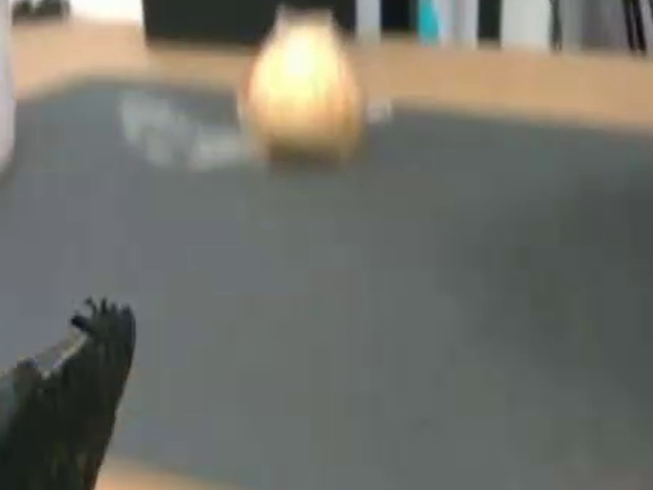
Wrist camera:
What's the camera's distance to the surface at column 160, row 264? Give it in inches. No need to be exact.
Approximately 15 in.
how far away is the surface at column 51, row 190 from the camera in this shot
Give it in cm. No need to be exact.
Roughly 47 cm.
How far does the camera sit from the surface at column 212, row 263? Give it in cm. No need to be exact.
About 38 cm.
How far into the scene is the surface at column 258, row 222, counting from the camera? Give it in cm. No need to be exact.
Estimated at 42 cm.
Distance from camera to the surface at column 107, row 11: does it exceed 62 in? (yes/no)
No.
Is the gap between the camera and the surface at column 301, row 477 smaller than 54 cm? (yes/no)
Yes.
